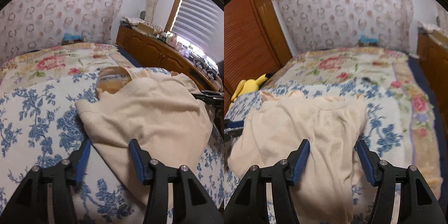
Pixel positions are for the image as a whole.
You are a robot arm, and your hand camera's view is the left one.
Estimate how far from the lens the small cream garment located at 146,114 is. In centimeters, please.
13.3
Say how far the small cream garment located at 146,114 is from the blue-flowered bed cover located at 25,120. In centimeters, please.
17.5
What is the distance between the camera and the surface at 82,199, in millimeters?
83
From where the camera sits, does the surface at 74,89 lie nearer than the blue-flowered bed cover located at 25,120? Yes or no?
no
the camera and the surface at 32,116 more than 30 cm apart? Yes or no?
no
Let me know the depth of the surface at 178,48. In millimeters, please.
1071
